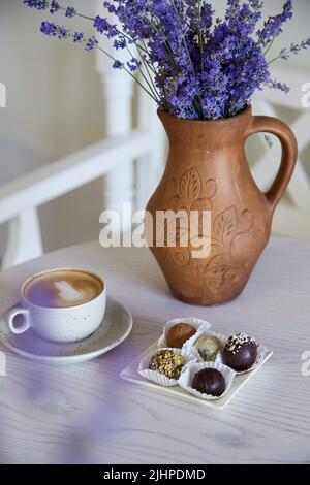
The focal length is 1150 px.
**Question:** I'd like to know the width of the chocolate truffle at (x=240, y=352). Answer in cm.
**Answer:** about 3.5cm

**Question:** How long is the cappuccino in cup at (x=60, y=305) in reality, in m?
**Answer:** about 0.116m

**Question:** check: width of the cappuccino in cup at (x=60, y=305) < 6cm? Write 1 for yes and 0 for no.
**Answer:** 0

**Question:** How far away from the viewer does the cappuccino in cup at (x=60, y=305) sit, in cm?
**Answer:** about 129.1cm

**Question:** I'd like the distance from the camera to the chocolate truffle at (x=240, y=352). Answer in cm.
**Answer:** about 123.7cm

